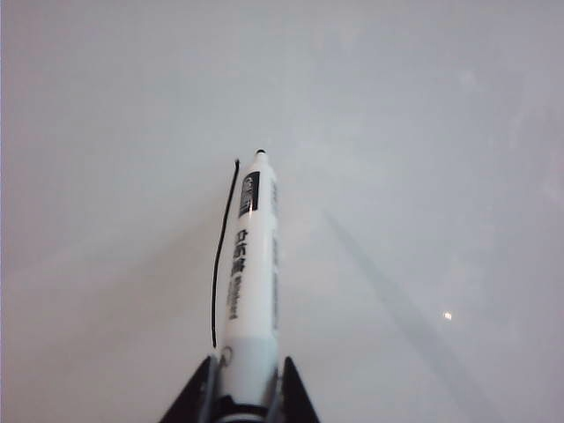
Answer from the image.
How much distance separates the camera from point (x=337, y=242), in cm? 21.9 cm.
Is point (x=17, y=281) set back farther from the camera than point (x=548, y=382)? Yes.
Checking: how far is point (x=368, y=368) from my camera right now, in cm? 23.4 cm.
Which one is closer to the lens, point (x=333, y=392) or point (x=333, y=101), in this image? Point (x=333, y=101).
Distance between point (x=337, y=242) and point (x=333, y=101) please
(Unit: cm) 7.5 cm.
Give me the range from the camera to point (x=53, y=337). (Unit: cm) 32.2 cm.
